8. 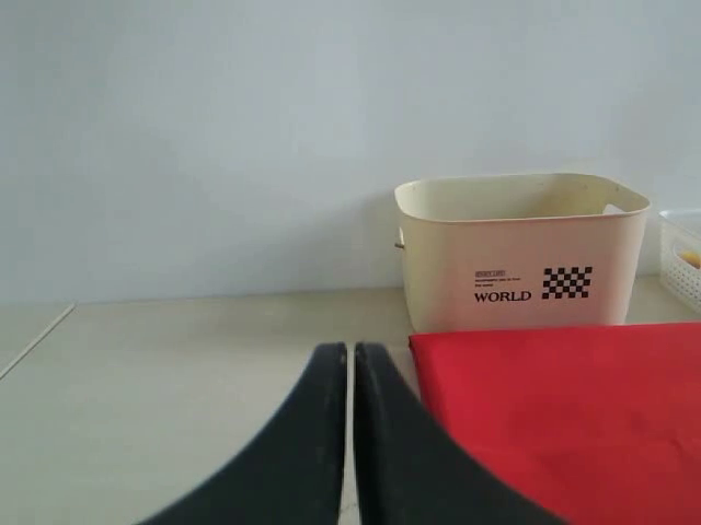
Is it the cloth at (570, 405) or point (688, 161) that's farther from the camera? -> point (688, 161)
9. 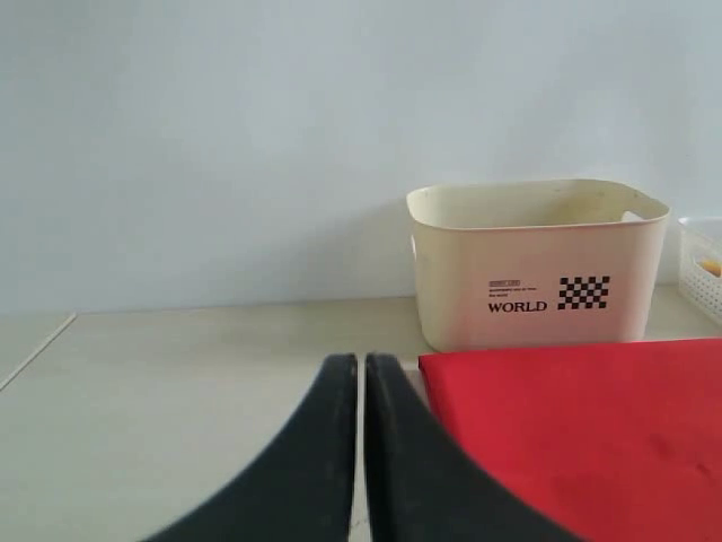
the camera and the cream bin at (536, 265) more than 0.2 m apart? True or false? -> True
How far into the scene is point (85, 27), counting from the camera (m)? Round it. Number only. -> 0.59
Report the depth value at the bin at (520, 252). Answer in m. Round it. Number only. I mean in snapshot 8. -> 0.53
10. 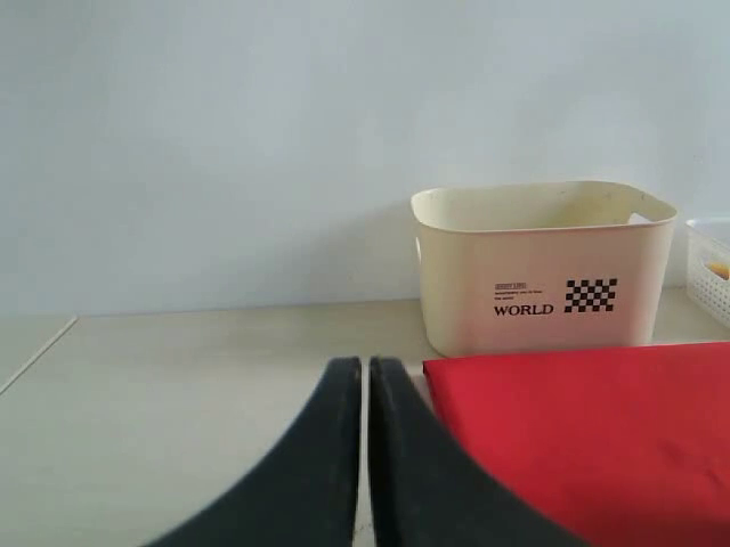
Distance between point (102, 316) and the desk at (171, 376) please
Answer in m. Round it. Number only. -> 0.20
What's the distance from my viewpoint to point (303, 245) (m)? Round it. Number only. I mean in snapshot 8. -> 0.70
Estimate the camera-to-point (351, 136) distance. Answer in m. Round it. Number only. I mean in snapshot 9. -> 0.64
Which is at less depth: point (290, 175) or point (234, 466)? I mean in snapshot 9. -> point (234, 466)
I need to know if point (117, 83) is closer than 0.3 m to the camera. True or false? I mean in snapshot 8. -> False
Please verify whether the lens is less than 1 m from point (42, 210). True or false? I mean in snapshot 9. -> True
